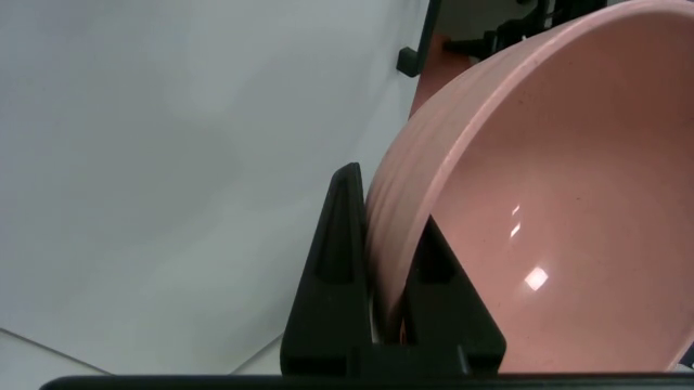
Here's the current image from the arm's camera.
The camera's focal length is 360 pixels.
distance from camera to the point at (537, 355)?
14.9 centimeters
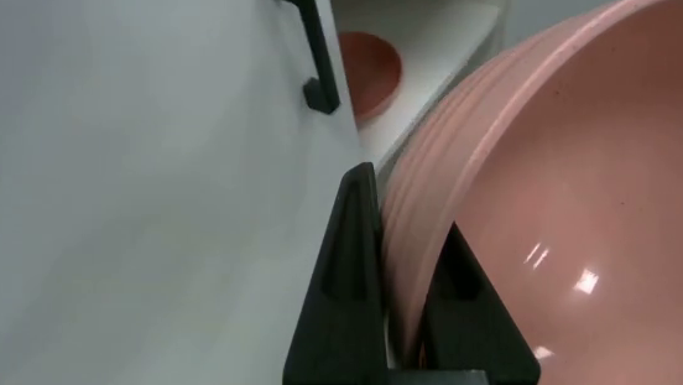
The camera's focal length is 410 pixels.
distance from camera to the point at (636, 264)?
15.3 centimeters
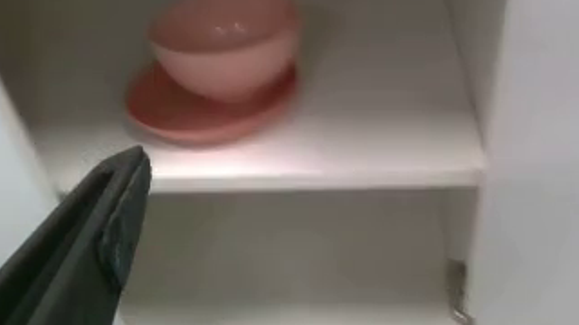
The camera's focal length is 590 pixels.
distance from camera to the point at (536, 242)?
37.6 centimeters
